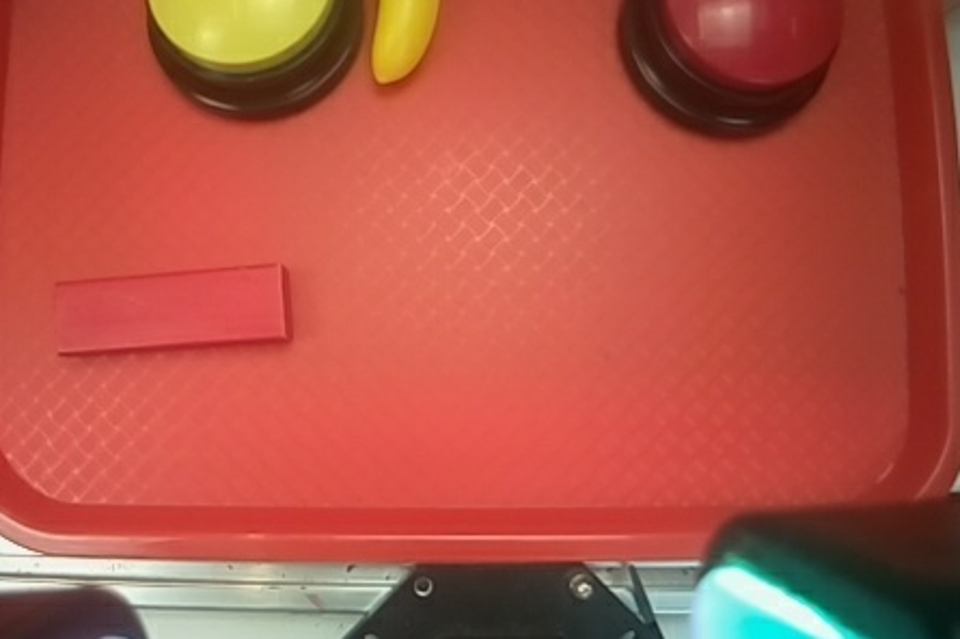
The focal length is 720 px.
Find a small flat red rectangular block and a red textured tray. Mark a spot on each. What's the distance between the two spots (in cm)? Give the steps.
Small flat red rectangular block: pixel (171, 309), depth ≈ 27.6 cm
Red textured tray: pixel (641, 432), depth ≈ 28.3 cm
Difference across the image ≈ 19.1 cm
Depth difference = 28.3 - 27.6 = 0.7 cm
Straight-line distance = sqrt(difference across the image^2 + depth difference^2) = sqrt(19.1^2 + 0.7^2) = 19.1 cm
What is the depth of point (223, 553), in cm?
27.1
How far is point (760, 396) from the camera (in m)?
0.28
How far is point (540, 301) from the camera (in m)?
0.28
